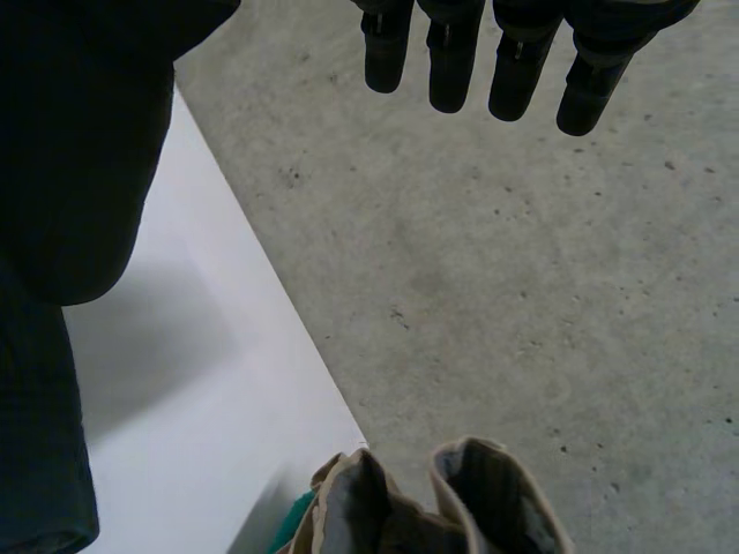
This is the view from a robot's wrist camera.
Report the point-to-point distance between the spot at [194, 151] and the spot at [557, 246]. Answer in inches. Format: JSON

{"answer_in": 16}

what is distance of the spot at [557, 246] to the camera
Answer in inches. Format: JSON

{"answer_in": 20}

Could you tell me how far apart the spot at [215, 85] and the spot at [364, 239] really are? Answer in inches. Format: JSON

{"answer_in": 10}

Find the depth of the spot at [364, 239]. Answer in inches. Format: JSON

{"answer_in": 21}

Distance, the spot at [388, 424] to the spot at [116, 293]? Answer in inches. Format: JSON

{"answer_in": 15}

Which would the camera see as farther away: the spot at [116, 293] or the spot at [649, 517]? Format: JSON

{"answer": "spot at [649, 517]"}

